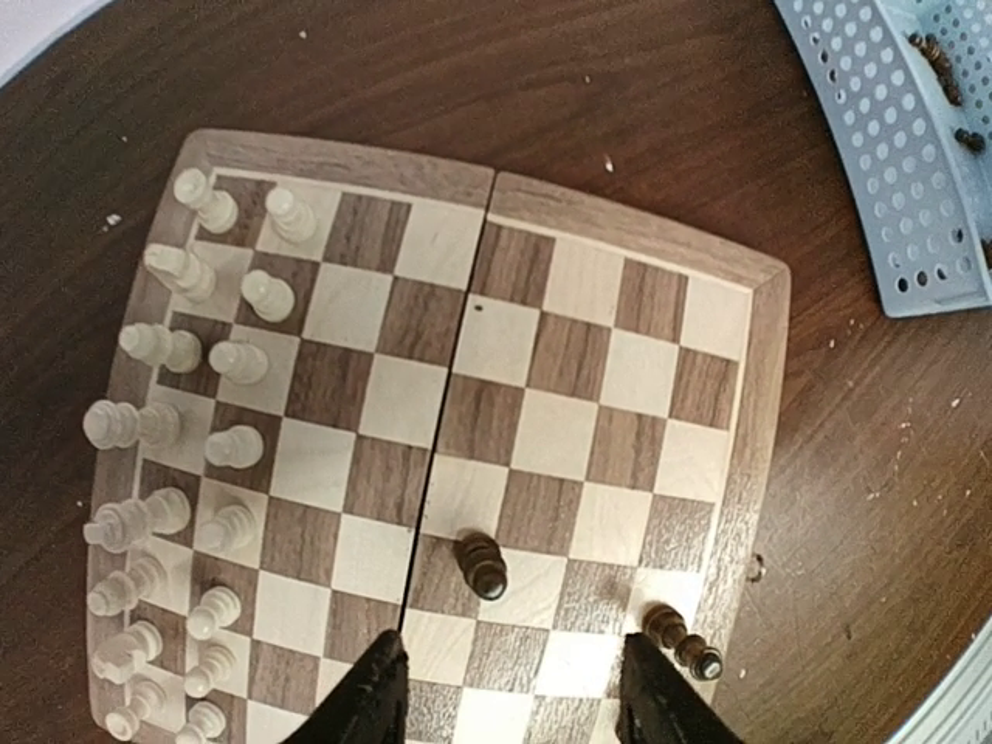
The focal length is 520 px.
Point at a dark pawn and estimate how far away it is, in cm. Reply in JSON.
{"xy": [476, 551], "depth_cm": 17.4}
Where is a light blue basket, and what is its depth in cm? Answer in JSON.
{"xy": [921, 189], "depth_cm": 19.7}
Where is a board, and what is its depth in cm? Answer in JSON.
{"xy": [529, 363], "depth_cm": 19.7}
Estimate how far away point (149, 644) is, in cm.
16.1
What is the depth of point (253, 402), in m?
0.183
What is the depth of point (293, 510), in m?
0.182
